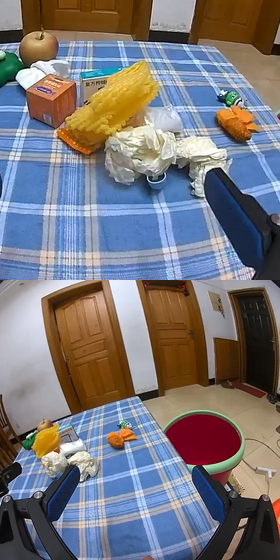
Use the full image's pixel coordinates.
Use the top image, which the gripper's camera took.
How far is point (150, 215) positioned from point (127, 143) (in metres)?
0.073

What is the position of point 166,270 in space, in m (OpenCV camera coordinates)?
(0.026, 0.113, 0.184)

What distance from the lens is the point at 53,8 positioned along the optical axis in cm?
168.8

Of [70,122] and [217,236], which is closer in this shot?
[217,236]

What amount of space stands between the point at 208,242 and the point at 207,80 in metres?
0.299

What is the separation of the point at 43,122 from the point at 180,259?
22.4cm

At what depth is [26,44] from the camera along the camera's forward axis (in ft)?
1.107

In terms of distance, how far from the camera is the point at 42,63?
0.322m

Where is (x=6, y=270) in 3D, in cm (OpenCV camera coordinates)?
(-10.3, 11.4, 15.6)

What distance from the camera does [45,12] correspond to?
5.573 ft

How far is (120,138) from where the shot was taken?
0.215 m

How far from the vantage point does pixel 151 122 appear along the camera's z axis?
0.258 metres

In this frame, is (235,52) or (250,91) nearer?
(250,91)

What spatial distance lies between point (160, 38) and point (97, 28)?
0.547m

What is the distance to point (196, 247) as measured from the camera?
202 millimetres

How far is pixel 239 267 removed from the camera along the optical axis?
0.623 ft

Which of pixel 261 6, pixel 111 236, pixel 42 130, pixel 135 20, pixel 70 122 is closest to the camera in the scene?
pixel 111 236
